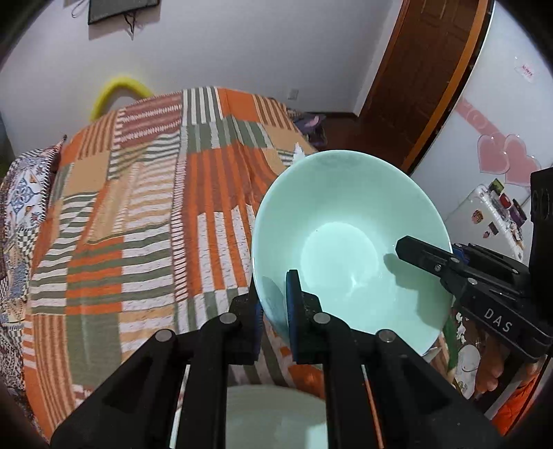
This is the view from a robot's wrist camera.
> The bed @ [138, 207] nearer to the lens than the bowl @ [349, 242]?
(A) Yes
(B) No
B
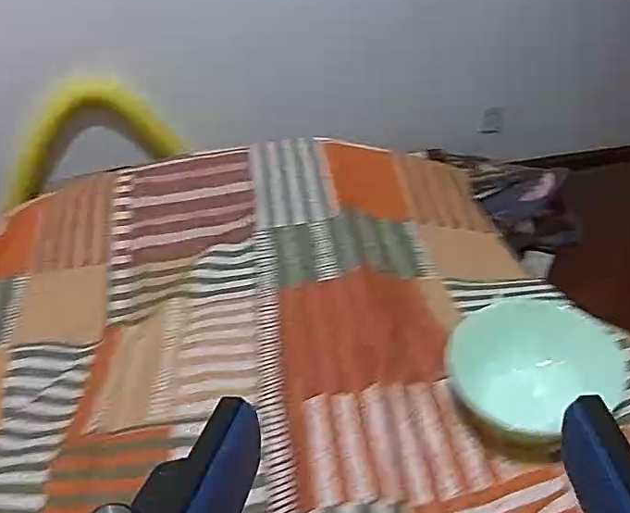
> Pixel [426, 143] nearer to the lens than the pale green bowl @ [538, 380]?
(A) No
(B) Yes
A
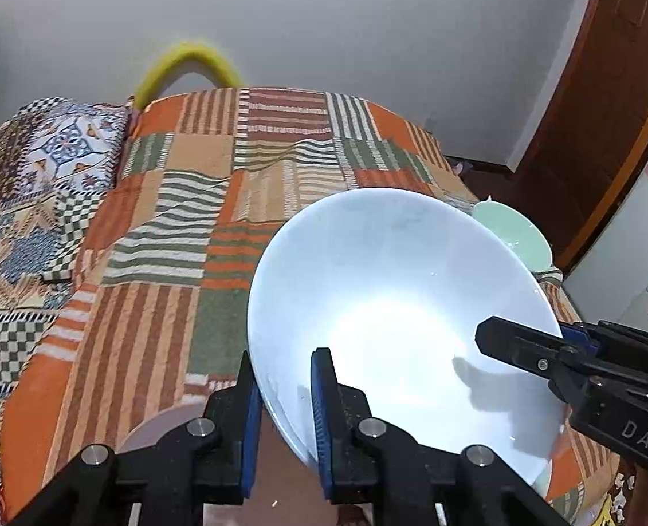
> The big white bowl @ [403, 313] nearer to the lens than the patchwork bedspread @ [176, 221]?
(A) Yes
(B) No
A
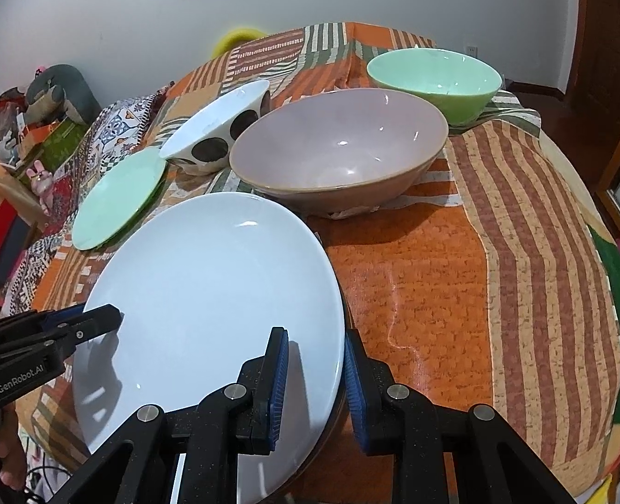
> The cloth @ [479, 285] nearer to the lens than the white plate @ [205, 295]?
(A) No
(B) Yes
B
